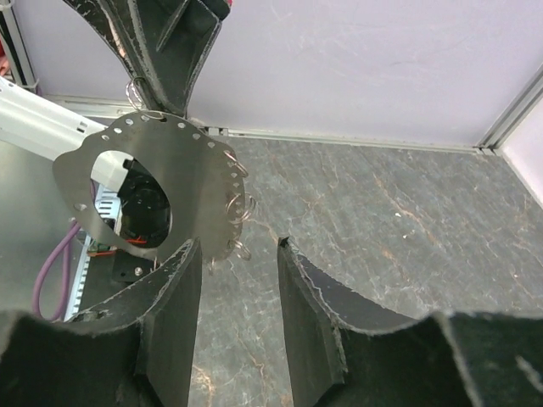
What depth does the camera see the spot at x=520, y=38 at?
roughly 72.1 cm

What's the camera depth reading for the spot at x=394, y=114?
roughly 83.1 cm

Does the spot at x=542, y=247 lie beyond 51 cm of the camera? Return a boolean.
true

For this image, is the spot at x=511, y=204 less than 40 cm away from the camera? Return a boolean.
false

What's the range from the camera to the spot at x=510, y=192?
roughly 77.1 cm

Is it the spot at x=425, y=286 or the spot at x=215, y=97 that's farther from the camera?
the spot at x=215, y=97

